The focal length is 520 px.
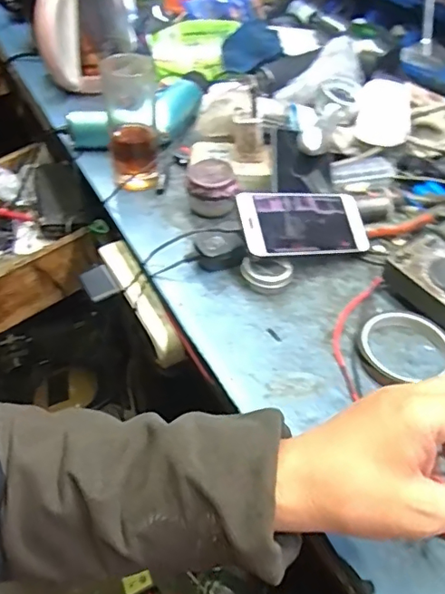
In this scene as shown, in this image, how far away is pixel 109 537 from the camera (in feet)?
1.070

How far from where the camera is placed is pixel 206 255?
1.844 ft

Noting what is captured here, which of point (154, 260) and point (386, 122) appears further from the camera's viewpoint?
point (386, 122)

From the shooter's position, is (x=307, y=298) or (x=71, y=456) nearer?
(x=71, y=456)

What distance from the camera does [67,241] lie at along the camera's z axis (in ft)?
2.497

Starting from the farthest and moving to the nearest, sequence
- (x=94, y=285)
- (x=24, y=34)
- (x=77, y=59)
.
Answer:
(x=24, y=34) → (x=77, y=59) → (x=94, y=285)

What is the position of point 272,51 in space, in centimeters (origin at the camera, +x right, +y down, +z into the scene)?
(8.3, -41.1, 85.7)

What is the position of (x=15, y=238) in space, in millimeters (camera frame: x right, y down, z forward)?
(-324, -91, 816)

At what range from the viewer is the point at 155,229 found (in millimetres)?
631

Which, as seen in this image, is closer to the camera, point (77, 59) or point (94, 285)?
point (94, 285)

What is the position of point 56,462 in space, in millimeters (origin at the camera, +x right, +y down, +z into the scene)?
(-105, 104, 336)

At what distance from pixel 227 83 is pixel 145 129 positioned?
0.880 ft

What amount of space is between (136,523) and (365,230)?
0.416 m

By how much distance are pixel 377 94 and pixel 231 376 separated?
510 mm

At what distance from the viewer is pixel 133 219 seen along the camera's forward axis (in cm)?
65.9

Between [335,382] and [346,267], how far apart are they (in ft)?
0.533

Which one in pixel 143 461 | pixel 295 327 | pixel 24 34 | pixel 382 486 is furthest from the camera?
pixel 24 34

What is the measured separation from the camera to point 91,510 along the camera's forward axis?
32.6 centimetres

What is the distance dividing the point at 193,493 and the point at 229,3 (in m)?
0.987

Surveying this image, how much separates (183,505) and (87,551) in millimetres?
85

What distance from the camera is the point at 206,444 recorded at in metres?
0.329

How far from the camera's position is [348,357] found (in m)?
0.497

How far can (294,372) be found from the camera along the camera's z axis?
18.97 inches
